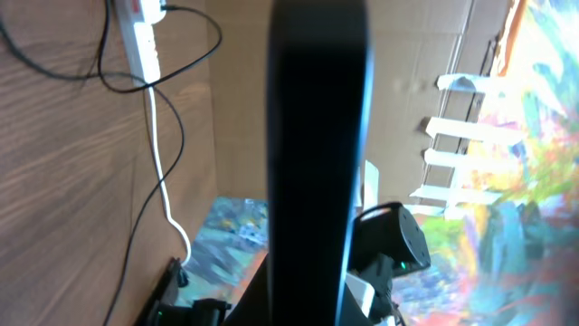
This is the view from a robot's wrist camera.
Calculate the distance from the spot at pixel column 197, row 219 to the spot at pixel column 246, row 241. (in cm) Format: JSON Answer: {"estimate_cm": 37.0}
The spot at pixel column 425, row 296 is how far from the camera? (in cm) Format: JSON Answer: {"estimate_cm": 130.2}
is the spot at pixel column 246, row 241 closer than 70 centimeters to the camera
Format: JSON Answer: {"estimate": false}
